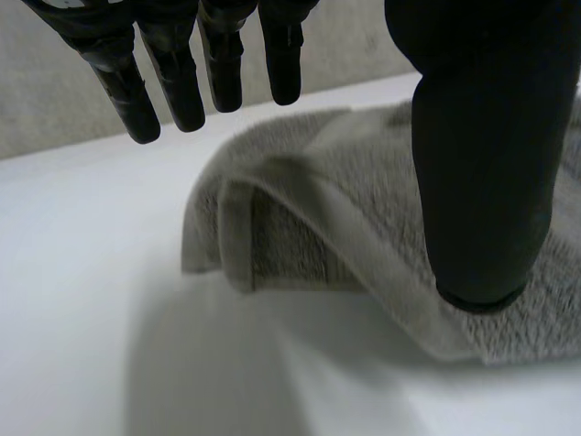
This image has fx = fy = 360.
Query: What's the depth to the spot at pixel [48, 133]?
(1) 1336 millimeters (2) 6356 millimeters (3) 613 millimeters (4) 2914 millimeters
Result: (3) 613 millimeters
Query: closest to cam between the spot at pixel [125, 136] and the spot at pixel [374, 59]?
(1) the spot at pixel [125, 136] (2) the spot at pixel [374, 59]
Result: (1) the spot at pixel [125, 136]
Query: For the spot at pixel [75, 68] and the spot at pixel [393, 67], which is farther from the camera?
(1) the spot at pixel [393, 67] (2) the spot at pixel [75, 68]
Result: (1) the spot at pixel [393, 67]
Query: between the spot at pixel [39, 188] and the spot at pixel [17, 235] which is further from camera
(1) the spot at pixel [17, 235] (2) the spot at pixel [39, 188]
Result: (2) the spot at pixel [39, 188]
